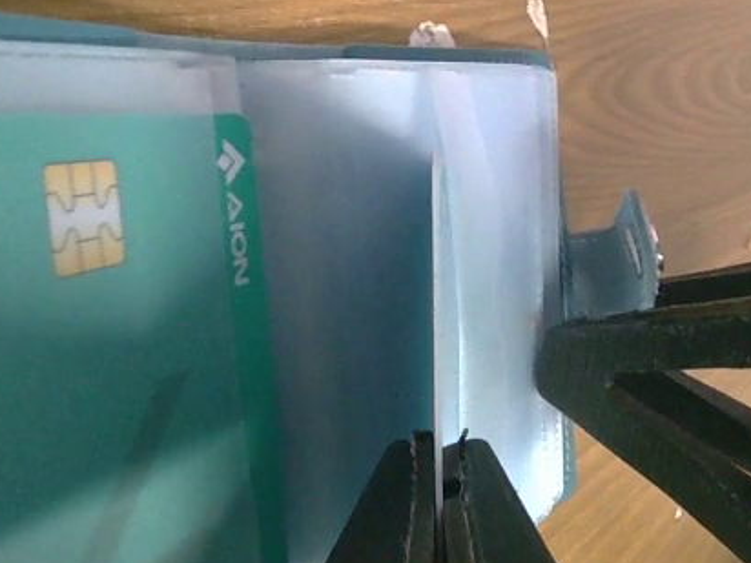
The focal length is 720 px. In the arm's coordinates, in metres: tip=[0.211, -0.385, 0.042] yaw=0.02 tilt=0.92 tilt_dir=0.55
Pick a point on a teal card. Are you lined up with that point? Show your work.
Teal card: pixel (68, 469)
Going straight down, the gripper lands at: (338, 453)
Gap right in the image ≈ -0.041 m
Gap up in the image ≈ 0.010 m, ignoring height (the point only appears below the landing spot because of the viewpoint)
Image right, in the arm's axes = (cos(yaw), sin(yaw)) = (cos(0.02), sin(0.02)) = (1.000, 0.020)
Image up, in the arm's axes = (-sin(yaw), cos(yaw)) = (-0.020, 1.000)
Move = gap right · image right + gap up · image up = -0.041 · (1.000, 0.020) + 0.010 · (-0.020, 1.000) = (-0.041, 0.009) m
Target = tip + move = (0.211, -0.385) + (-0.041, 0.009) = (0.170, -0.376) m
Length of the move = √((-0.041)² + 0.009²) = 0.042 m
Lined up (within 0.02 m)? 0.042 ≥ 0.02, so no
